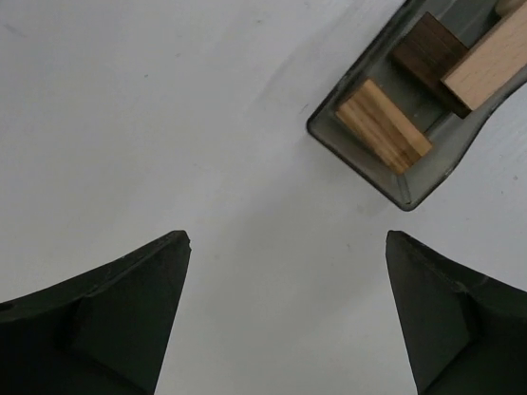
Prompt: Are the gripper and the striped tan block at (382, 125) aligned to within 5 centimetres? Reply YES or NO.
Response: NO

Prompt: Are the gripper and the dark brown block at (431, 53) aligned to within 4.6 centimetres? Reply YES or NO.
Response: NO

Prompt: Are the gripper and the pale long block at (519, 35) aligned to within 5.1 centimetres? Reply YES or NO.
Response: NO

Prompt: Is the gripper currently to the right of the bin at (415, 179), so that it must move left? Reply YES or NO.
Response: NO

Prompt: How far is it, along the gripper's heading, from the fingertips to the bin? Tell me briefly.
Response: About 10.4 centimetres.

Prompt: how much further forward from the jaw tips to the pale long block at (519, 35)
Tell me briefly.
Response: About 10.7 centimetres.

Prompt: Please estimate how far the striped tan block at (382, 125) lies ahead of the gripper tips along its pointing axis. Tell me briefly.
Response: 10.9 centimetres in the pointing direction.

